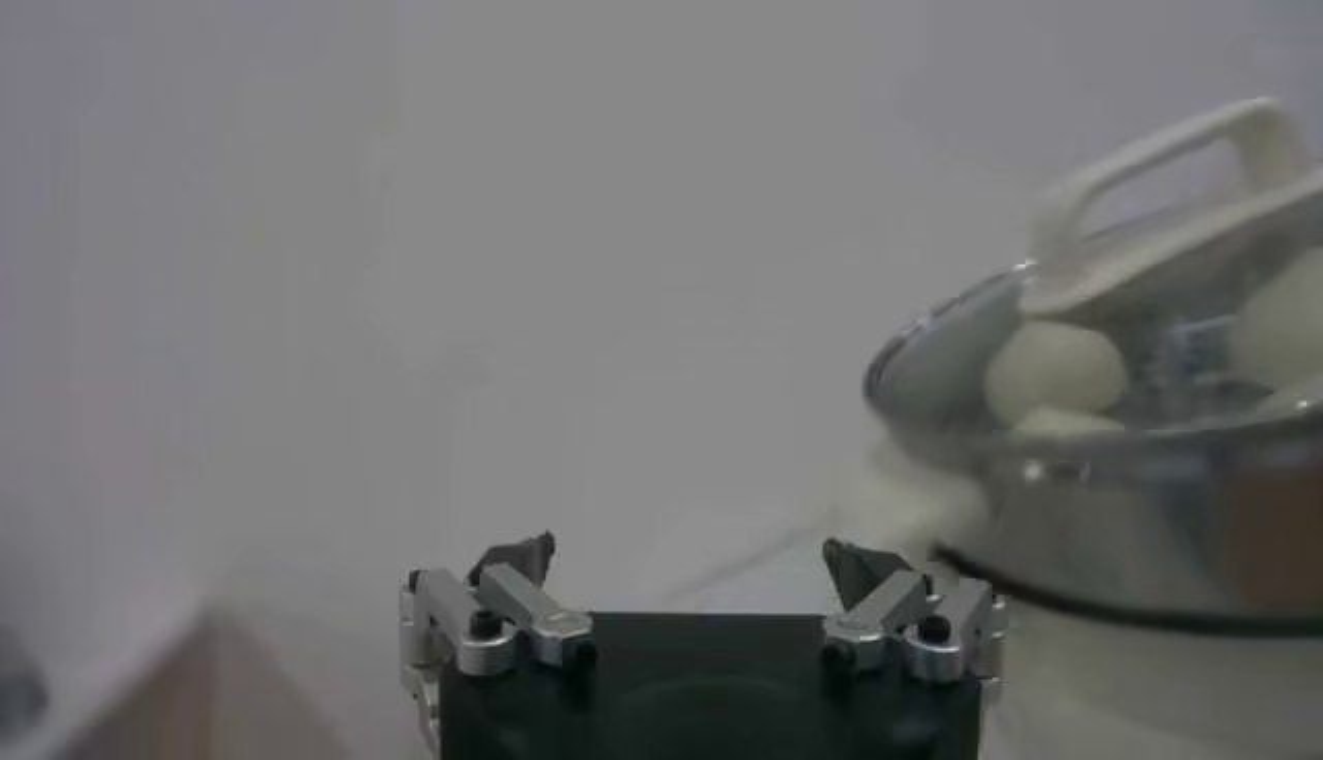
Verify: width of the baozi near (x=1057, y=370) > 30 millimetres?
Yes
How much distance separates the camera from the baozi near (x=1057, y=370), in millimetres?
About 380 millimetres
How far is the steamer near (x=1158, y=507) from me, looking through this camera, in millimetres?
About 215 millimetres
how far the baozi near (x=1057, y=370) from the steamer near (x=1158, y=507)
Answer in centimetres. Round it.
About 18 centimetres
